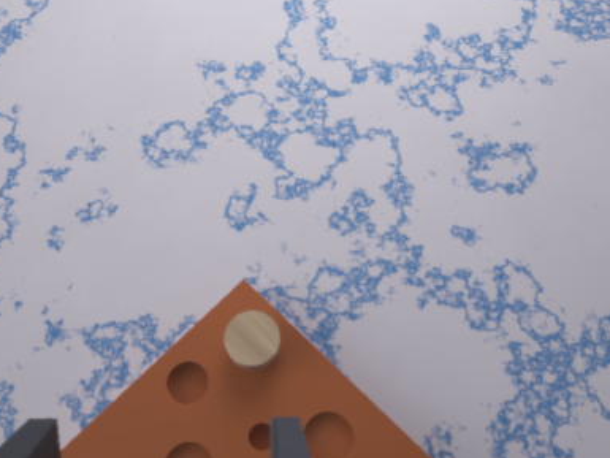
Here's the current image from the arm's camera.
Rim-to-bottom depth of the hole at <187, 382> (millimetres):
6 mm
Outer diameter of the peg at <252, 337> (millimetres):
31 mm
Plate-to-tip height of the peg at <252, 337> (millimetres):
14 mm
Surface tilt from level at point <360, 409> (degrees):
0 degrees
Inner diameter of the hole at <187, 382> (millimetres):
24 mm
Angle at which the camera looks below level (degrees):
66 degrees
